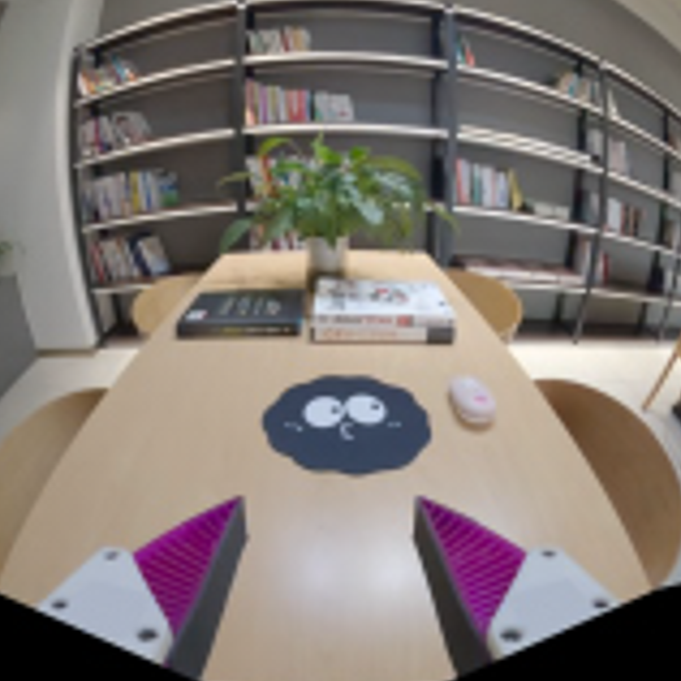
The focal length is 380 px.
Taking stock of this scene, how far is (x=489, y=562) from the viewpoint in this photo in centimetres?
9.7

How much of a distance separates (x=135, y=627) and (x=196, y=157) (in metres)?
2.440

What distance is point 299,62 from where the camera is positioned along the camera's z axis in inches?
65.92

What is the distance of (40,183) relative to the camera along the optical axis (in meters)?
1.600

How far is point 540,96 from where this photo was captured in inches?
69.63

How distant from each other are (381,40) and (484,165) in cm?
101.1

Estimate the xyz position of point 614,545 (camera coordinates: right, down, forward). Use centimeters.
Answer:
(31.4, 22.4, 28.6)

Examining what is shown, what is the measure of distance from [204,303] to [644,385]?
8.487ft

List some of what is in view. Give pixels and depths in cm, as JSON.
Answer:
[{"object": "potted plant", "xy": [329, 191], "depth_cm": 74.9}, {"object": "round dark mouse mat", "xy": [346, 424], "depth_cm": 48.2}, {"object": "light wooden table", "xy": [101, 437], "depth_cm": 43.5}, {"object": "pale pink mouse", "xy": [476, 402], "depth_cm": 47.5}]

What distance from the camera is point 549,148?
1.724 metres

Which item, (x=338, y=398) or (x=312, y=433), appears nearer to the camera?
(x=312, y=433)

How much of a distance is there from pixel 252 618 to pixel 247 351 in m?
0.469

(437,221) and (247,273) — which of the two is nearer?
(247,273)

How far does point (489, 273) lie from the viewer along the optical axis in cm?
210.2

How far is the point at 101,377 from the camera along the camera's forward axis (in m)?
1.954

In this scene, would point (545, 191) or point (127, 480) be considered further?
point (545, 191)

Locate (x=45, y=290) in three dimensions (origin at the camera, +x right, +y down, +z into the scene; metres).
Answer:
(-1.968, -0.361, 1.933)

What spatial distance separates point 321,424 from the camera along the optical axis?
48.1 cm
